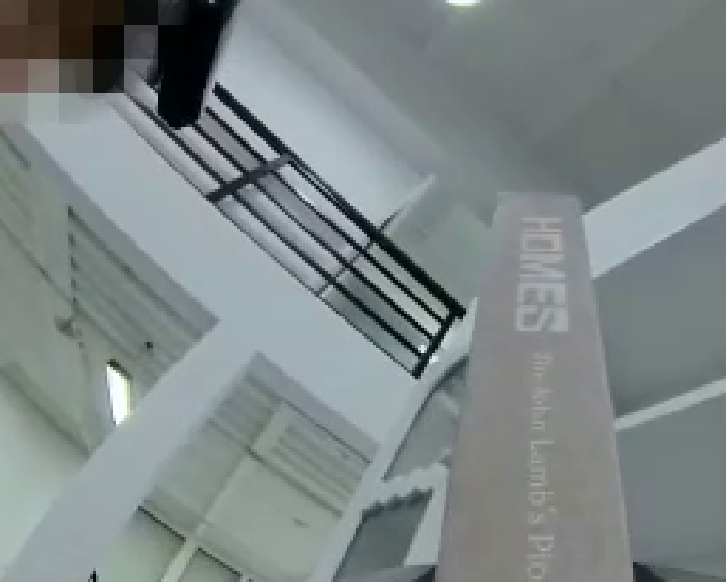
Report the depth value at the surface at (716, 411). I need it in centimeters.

24cm.

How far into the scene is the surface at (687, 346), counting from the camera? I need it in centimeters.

52cm.

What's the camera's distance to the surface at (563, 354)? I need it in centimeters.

11cm.

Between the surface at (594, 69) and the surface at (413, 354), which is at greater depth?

The surface at (594, 69).

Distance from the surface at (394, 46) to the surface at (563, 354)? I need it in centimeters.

487cm.

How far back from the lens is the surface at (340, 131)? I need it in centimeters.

408cm.

